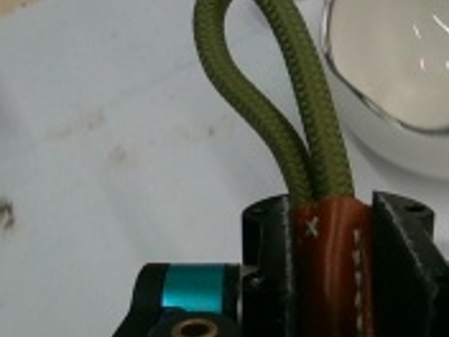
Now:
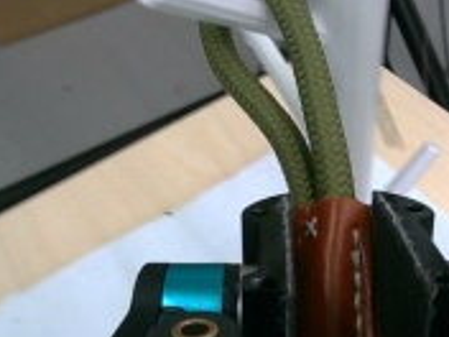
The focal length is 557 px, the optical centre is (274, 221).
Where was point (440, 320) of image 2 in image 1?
on the gripper
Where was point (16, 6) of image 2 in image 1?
out of view
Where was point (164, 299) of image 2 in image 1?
on the gripper
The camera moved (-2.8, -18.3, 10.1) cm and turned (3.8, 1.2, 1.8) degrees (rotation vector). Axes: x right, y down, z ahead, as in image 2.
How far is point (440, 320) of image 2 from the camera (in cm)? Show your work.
Same point in image 1: it moves with the camera, so can't triangulate
Depth ~ 7.3 cm
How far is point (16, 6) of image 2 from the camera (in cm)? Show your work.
Same point in image 1: out of view, so can't triangulate
Depth ~ 148.3 cm
